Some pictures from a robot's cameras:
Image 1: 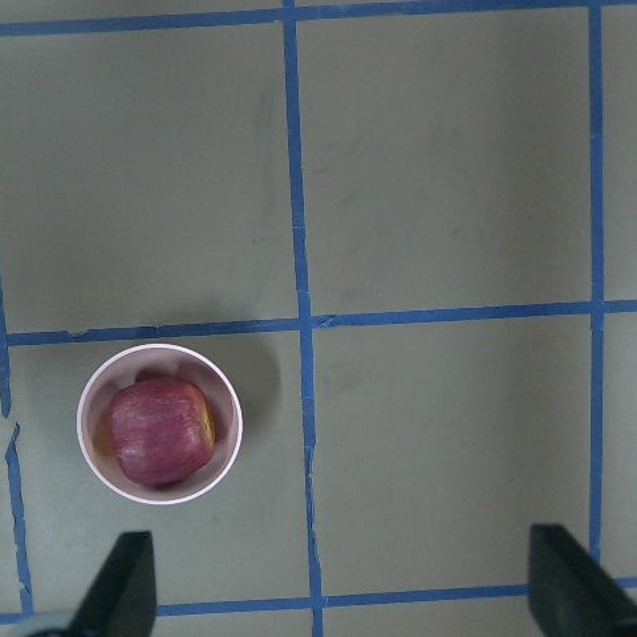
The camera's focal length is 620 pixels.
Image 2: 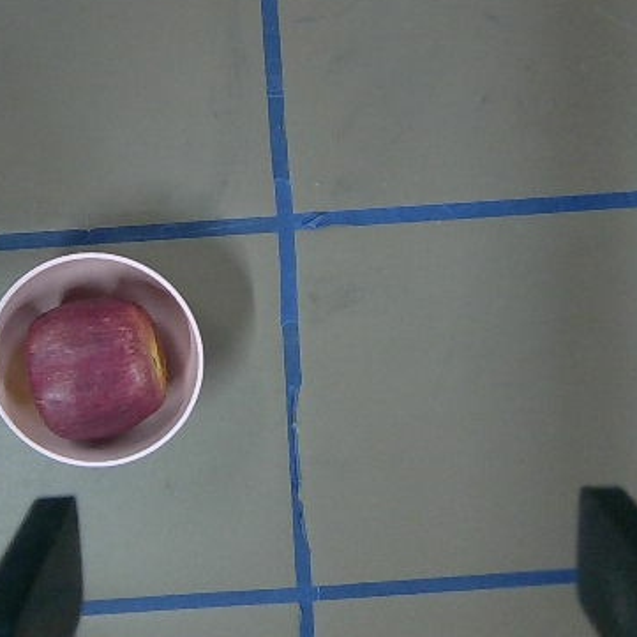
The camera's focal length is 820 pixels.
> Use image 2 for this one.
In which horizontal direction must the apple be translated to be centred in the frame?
Right.
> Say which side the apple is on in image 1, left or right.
Left.
